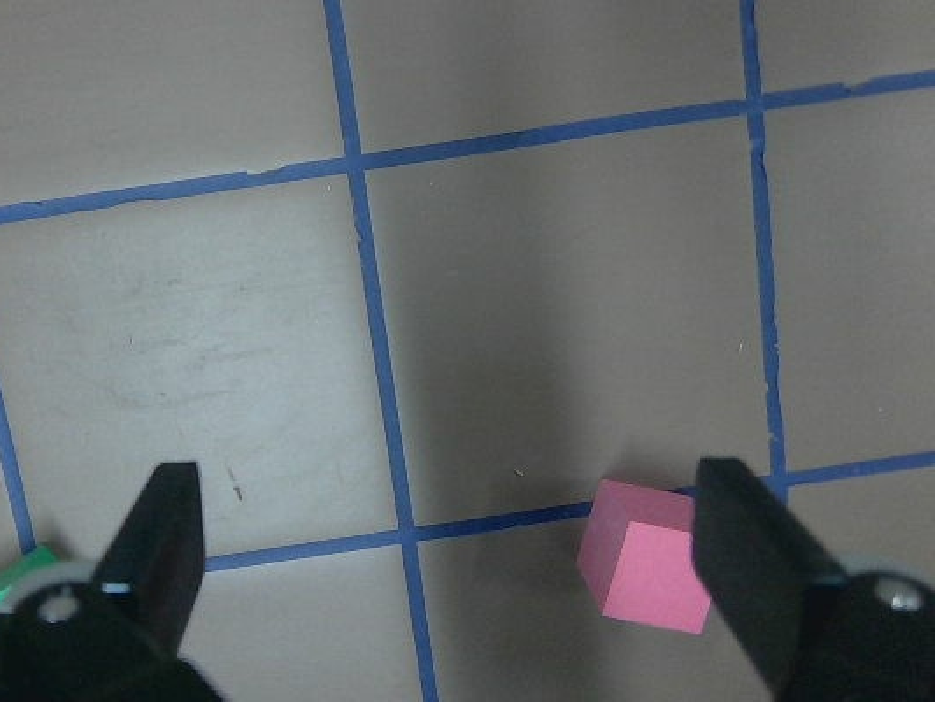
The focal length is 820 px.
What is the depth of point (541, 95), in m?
0.48
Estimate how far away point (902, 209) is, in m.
0.49
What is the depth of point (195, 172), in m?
0.48
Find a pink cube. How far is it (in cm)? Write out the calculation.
Location: (637, 548)
Opposite edges: (636, 620), (662, 491)
Apparent size = √((662 - 636)² + (620 - 491)²) = 132 px
Physical size ≈ 7.8 cm
Distance from the camera = focal length · physical size / apparent size = 820 · 7.8 / 132 = 48.5 cm
